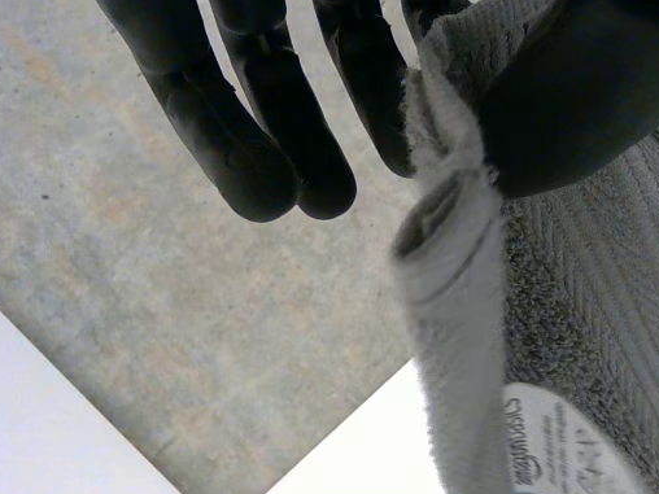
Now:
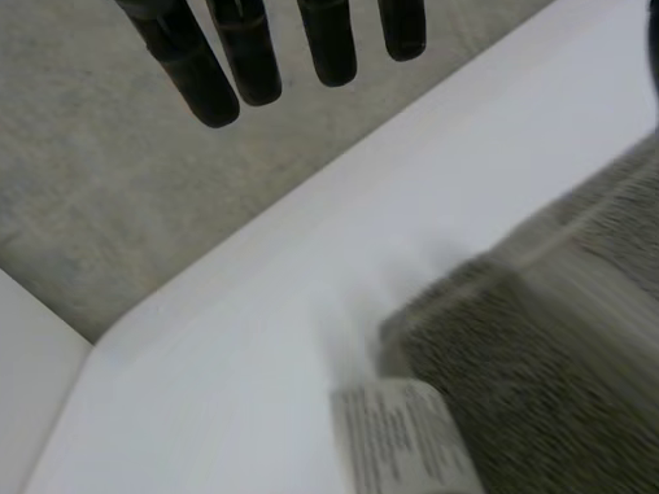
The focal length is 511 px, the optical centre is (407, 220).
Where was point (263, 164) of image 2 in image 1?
[362, 362]
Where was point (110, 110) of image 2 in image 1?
[245, 333]
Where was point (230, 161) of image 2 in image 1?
[335, 362]
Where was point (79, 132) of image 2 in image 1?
[222, 353]
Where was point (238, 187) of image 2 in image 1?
[342, 383]
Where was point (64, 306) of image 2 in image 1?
out of view
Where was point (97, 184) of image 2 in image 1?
[234, 393]
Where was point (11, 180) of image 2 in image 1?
[171, 397]
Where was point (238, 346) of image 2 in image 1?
out of view
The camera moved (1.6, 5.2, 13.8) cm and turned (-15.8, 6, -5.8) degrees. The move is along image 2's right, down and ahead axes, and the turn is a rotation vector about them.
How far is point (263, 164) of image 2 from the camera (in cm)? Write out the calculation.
Same point in image 1: (362, 362)
Lens distortion: small
Corrected for the turn = (362, 362) rotated by (15.8, -6, 5.8) degrees = (303, 211)
Parallax in y = 211 - 164 = 47 px
Pixels from centre = 211 - 220 = -9 px
Depth = (focal length * move down - pixels from centre * move ahead) / parallax = (511 * 5.2 - (-9) * 13.8) / 47 = (2657.2 - (-124.2)) / 47 = 2781.4 / 47 = 59.2 cm
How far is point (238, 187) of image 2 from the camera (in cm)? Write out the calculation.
Same point in image 1: (342, 383)
Lens distortion: small
Corrected for the turn = (342, 383) rotated by (15.8, -6, 5.8) degrees = (282, 229)
Parallax in x = 282 - 238 = 44 px
Pixels from centre = 282 - 407 = -125 px
Depth = (focal length * move right - pixels from centre * move ahead) / parallax = (511 * 1.6 - (-125) * 13.8) / 44 = (817.6 - (-1725)) / 44 = 2542.6 / 44 = 57.8 cm
